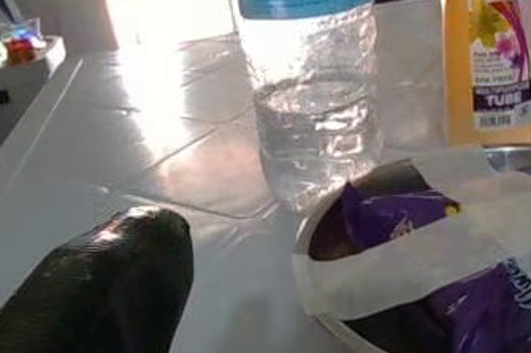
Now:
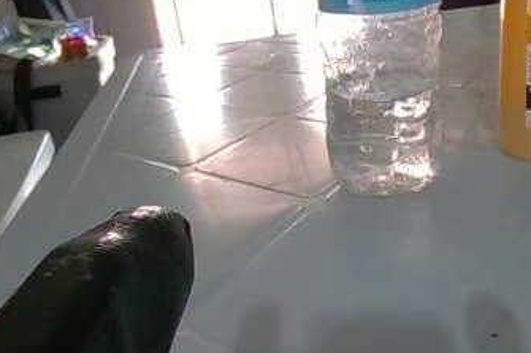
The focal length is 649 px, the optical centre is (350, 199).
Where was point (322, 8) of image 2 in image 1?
[243, 14]
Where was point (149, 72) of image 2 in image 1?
[87, 79]
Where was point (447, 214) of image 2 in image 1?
hidden
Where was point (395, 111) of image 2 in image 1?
[328, 123]
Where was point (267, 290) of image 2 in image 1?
[191, 332]
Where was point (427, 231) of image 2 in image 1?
hidden
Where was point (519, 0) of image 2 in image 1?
out of view
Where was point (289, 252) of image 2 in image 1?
[219, 284]
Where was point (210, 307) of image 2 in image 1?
out of view
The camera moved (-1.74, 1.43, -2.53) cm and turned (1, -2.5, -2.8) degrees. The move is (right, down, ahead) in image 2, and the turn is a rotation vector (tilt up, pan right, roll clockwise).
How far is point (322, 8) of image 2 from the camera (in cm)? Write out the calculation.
In image 1: (243, 14)
Lens distortion: small
Corrected for the turn = (243, 14) rotated by (-1, 2.5, 2.8) degrees = (281, 23)
Parallax in x = 281 − 322 = -41 px
Pixels from centre = 281 − 350 = -69 px
Depth = (focal length × move right − pixels from centre × move ahead) ÷ parallax = (649 × (-1.74) − (-69) × (-2.53)) ÷ (-41) = (-1129.26 − 174.57) ÷ (-41) = -1303.83 ÷ (-41) = 31.8 cm
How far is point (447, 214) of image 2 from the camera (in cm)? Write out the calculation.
In image 1: hidden, so can't triangulate
Depth ≈ 32.7 cm
